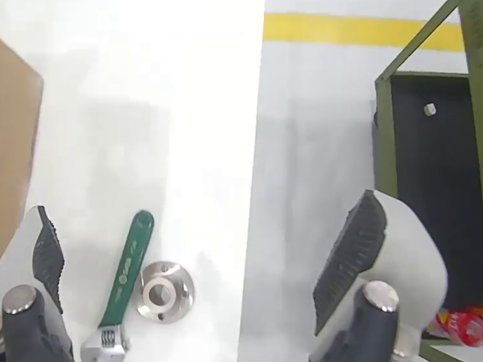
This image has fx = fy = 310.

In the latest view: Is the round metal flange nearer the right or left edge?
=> Left.
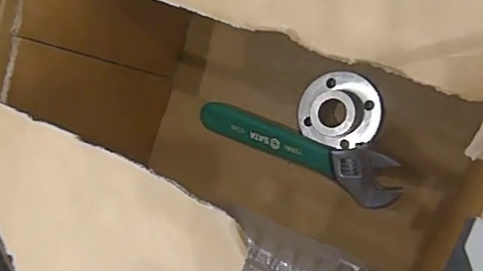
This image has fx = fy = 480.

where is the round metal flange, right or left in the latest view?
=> Right.
